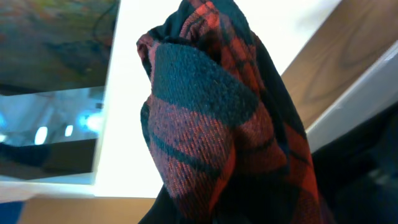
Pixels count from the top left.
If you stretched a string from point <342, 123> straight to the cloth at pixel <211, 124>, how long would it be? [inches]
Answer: About 9.2 inches apart.
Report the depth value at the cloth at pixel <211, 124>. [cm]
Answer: I'd estimate 6.2 centimeters.
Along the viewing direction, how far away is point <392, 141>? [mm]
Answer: I'd say 195 millimeters.
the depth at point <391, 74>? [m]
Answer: Depth: 0.193 meters.
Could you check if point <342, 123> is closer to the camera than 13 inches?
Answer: yes
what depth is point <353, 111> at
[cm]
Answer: It's about 22.0 centimeters away.
